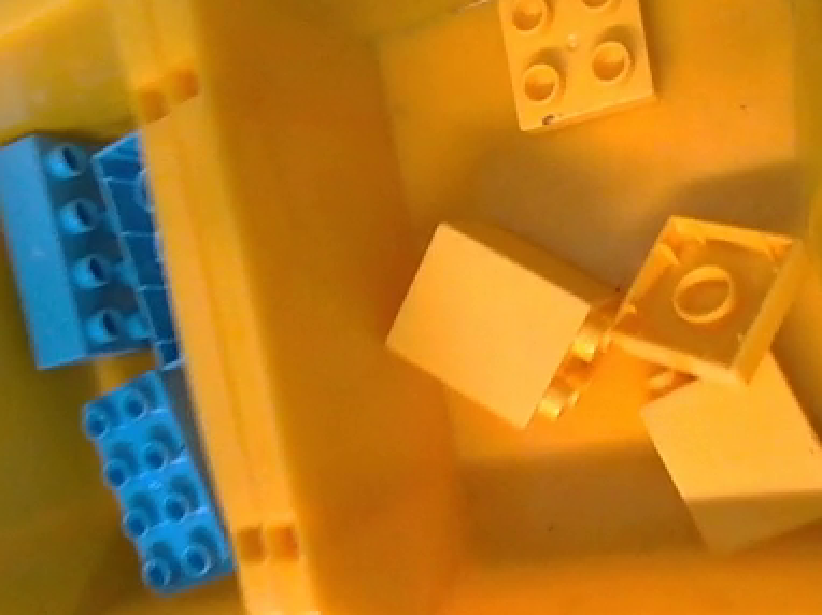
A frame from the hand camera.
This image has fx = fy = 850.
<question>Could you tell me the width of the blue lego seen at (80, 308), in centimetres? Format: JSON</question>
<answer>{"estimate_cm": 2.9}</answer>
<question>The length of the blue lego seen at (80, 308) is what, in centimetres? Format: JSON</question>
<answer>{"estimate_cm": 6.3}</answer>
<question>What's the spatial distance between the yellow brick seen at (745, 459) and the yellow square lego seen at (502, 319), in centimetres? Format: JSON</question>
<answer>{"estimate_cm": 6.1}</answer>
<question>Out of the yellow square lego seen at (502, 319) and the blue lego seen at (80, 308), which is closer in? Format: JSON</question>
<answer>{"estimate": "yellow square lego"}</answer>
